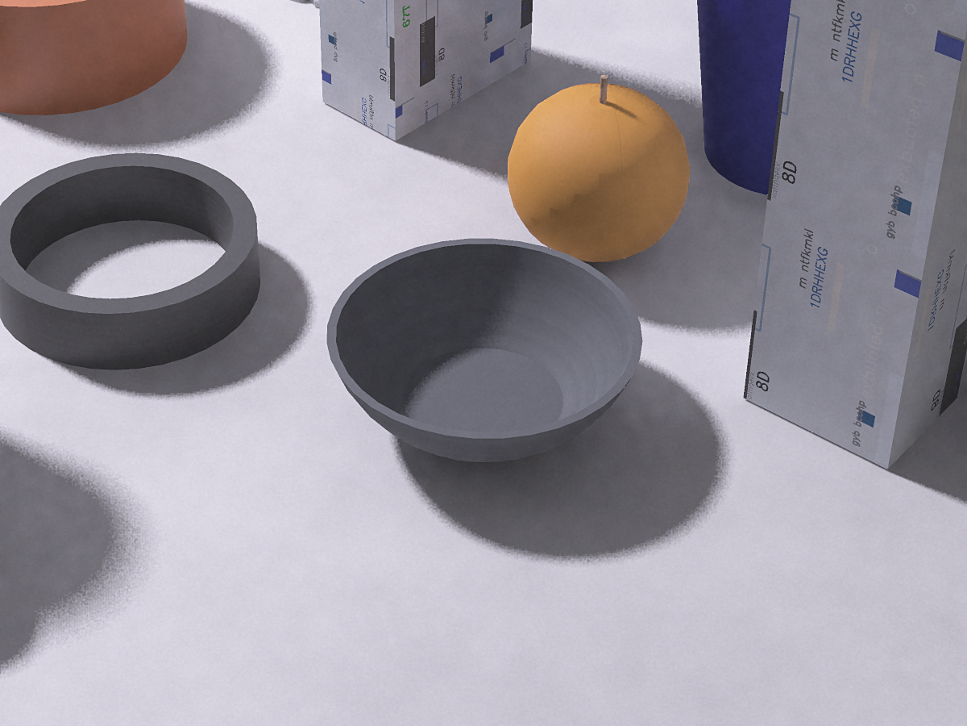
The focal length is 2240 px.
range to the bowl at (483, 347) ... 75.4 centimetres.
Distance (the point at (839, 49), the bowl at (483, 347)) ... 17.3 centimetres.
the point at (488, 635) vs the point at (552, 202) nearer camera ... The point at (488, 635).
